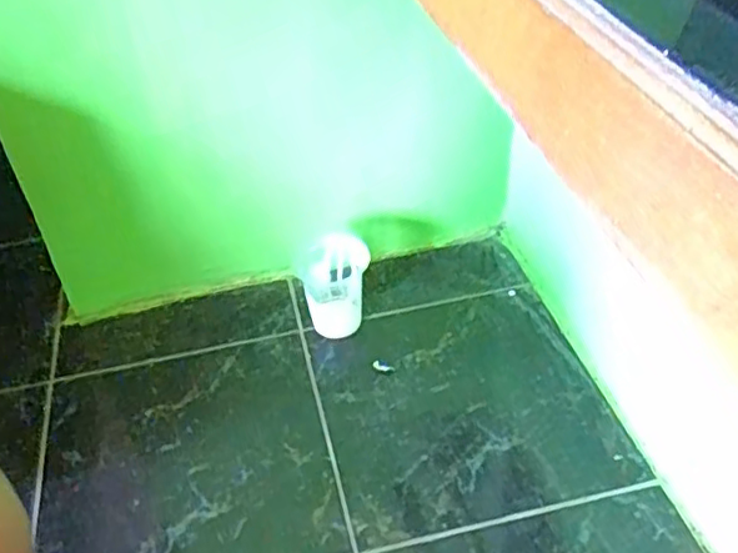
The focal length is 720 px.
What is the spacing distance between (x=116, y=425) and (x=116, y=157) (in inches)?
12.55

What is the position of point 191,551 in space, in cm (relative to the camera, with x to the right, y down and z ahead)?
(-17.0, 26.3, 67.8)

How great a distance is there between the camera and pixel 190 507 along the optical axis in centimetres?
70.9

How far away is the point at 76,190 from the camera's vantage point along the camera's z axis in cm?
90.5

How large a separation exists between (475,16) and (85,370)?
670 mm

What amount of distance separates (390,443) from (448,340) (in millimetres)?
164

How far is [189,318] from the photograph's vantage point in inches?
36.30

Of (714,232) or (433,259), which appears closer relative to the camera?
(714,232)

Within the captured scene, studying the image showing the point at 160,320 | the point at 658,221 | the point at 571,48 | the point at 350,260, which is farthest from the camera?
the point at 160,320

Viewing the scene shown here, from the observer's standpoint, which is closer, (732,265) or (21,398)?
(732,265)

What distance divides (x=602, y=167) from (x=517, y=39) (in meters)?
0.10

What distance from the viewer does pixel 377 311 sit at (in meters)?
0.90

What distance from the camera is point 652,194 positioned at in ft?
0.89

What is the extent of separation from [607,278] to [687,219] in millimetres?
628

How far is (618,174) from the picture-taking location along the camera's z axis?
0.950ft

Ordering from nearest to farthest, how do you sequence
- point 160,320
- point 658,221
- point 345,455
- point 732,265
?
point 732,265 → point 658,221 → point 345,455 → point 160,320

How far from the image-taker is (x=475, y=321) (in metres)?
0.89

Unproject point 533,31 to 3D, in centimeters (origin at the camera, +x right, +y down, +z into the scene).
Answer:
(7.9, -11.8, 35.0)

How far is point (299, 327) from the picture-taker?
0.90 metres

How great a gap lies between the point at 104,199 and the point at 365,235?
13.47 inches

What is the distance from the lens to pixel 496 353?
2.759 feet

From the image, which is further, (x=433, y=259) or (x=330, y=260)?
(x=433, y=259)

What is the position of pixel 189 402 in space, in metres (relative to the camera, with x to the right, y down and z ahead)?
(-0.209, 0.147, 0.822)
